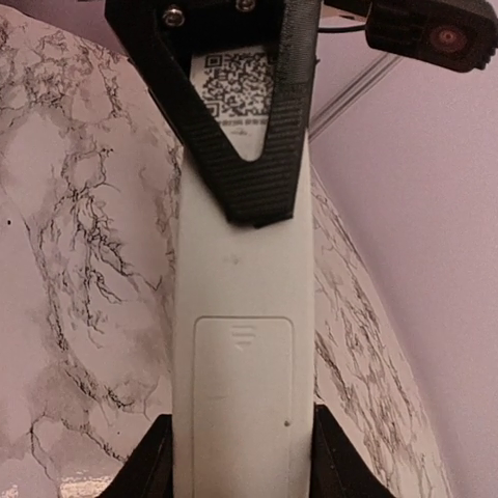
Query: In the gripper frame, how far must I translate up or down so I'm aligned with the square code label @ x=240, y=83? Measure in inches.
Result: up by 3.4 inches
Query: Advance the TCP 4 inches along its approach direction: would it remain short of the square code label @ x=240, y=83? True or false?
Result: false
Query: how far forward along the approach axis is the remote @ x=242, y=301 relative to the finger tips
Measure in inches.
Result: 0.4 inches
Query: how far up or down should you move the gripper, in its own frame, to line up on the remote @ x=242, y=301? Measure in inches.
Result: up by 1.5 inches
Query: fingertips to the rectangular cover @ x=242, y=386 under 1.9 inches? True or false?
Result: true
